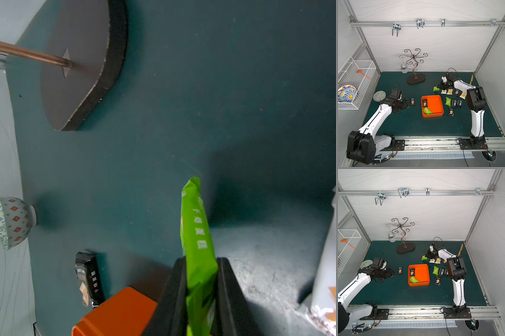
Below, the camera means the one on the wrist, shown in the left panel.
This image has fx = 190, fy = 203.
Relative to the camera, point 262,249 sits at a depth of 124 mm.
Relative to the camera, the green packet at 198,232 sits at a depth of 93 mm.
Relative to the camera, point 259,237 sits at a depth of 126 mm.
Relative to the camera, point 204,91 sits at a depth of 150 mm.
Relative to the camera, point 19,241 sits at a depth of 472 mm.
